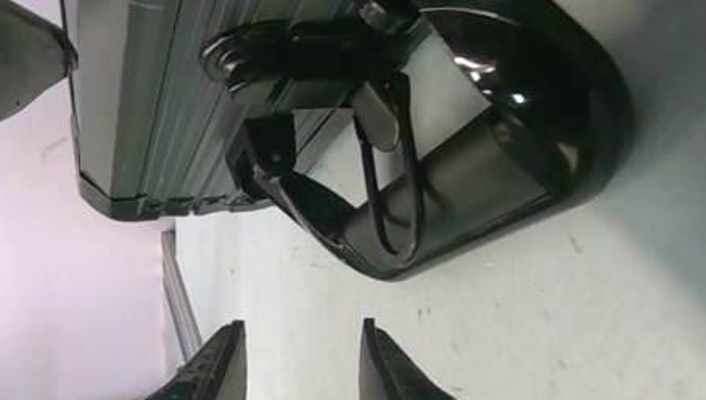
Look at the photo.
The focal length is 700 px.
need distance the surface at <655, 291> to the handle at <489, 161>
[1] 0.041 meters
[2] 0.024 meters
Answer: [1] 0.041 meters
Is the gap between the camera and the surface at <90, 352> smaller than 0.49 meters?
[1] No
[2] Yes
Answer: [1] No
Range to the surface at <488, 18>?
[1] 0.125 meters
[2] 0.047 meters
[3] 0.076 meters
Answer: [1] 0.125 meters
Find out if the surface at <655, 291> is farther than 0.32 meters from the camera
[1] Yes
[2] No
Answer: [2] No
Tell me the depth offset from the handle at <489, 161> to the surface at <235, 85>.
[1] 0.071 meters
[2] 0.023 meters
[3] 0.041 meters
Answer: [2] 0.023 meters
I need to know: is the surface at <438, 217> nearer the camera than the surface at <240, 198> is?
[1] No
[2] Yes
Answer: [2] Yes
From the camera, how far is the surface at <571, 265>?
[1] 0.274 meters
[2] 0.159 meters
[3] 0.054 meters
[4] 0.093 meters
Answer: [2] 0.159 meters
